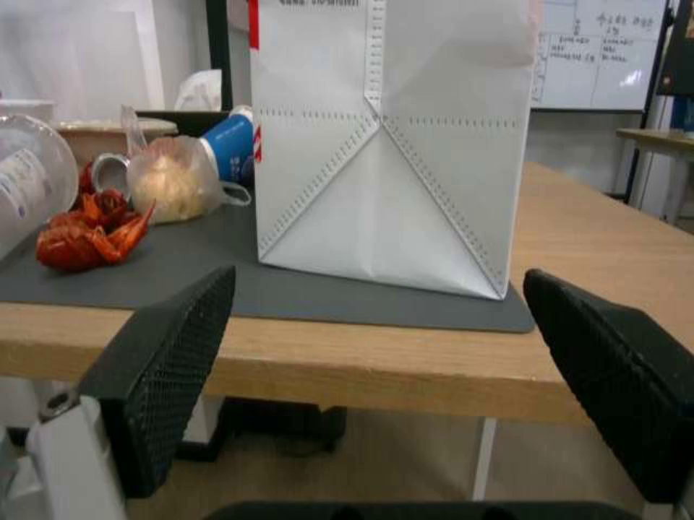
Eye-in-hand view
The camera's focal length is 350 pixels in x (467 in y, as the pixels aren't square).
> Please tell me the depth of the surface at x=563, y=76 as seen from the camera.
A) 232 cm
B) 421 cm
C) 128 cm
A
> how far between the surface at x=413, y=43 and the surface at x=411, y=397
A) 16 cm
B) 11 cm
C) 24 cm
A
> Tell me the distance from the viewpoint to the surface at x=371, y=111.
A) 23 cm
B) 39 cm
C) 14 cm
A
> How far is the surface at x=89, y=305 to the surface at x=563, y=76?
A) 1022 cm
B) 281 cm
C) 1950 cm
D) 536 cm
B
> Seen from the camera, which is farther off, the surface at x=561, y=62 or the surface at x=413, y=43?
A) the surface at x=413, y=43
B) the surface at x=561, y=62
B
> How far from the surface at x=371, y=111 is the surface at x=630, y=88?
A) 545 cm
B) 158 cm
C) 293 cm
C
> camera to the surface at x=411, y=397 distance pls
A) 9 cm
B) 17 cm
B
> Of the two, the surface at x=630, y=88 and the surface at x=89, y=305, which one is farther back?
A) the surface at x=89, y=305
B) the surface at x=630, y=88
B
